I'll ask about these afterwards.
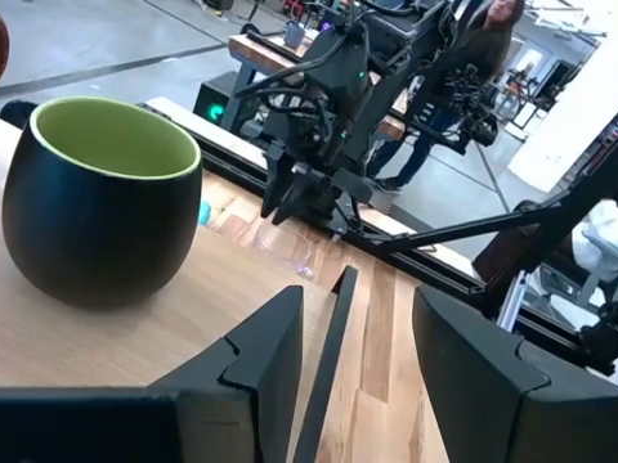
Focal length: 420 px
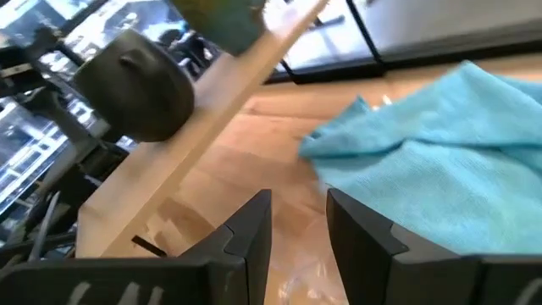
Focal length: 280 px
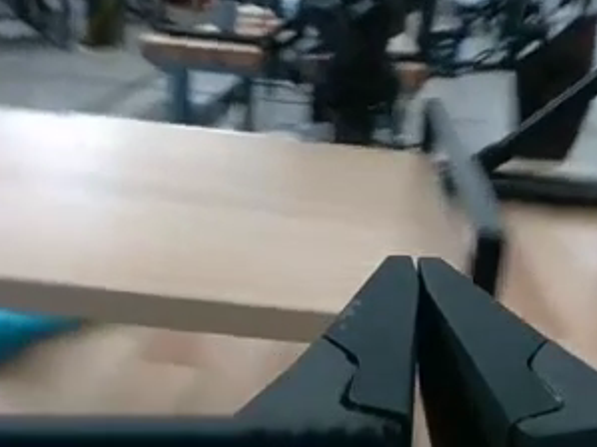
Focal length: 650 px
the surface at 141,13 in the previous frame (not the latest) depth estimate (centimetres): 316.7
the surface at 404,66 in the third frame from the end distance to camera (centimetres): 52.8
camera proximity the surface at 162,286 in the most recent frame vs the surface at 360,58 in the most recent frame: surface at 162,286 in the most recent frame
